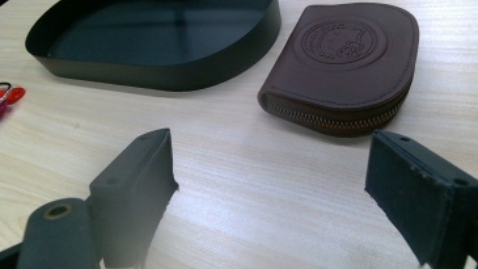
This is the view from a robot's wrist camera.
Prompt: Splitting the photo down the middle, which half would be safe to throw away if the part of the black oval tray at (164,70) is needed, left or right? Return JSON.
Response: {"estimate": "right"}

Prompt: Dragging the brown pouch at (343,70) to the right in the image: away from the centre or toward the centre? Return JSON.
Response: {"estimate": "away from the centre"}

